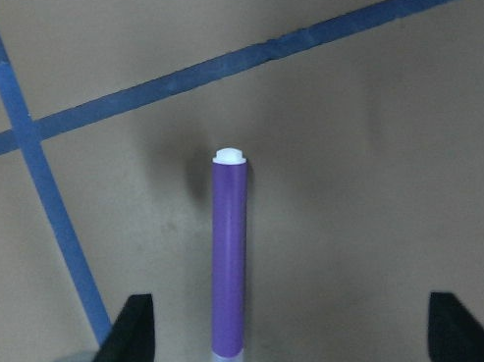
the purple pen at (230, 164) distance along gripper axis: 2.0 in
gripper aim correction toward the purple pen: left 1.0 in / up 1.6 in
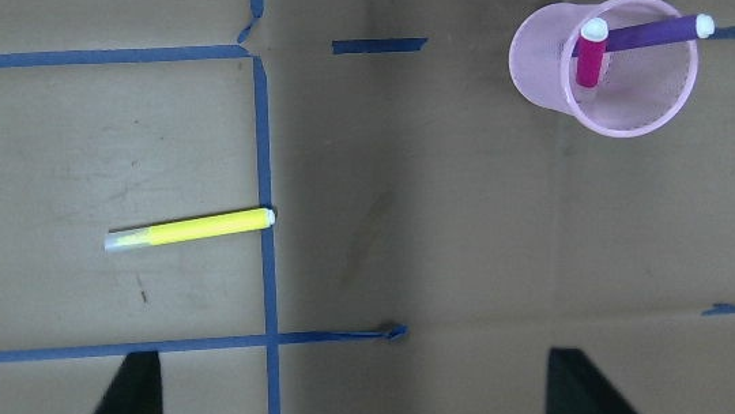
the pink pen distance along gripper axis: 8.9 in
gripper aim correction toward the pink cup: right 8.9 in / up 2.4 in
